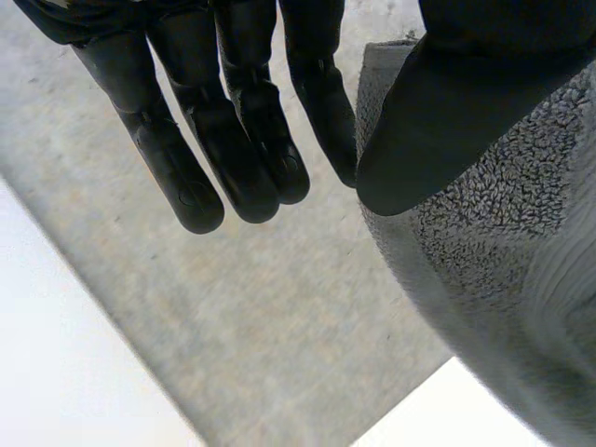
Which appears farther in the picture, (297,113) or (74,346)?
(297,113)

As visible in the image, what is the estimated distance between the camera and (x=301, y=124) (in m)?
0.67

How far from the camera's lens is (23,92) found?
640mm

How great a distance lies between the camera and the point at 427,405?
1.892 ft

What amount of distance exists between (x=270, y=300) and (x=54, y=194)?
0.42 m

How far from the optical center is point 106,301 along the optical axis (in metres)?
0.62

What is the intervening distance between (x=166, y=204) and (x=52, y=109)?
26.4 cm

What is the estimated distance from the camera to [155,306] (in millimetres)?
629

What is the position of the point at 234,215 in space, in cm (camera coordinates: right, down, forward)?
(-11.4, -2.0, 64.7)

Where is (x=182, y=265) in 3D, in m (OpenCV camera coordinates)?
(-0.202, 0.068, 0.636)

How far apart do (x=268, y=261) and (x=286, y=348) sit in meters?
0.15

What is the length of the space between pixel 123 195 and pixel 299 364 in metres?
0.43

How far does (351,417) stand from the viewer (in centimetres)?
63.4

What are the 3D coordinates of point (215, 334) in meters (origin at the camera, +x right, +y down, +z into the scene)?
(-0.144, 0.187, 0.631)

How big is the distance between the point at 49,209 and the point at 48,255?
0.08 m

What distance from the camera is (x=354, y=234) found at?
0.66 metres

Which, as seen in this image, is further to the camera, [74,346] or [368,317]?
[368,317]

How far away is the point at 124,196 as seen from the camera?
638 mm

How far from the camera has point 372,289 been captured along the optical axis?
25.63 inches

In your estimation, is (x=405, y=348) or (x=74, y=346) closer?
(x=74, y=346)

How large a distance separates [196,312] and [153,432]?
18.8cm
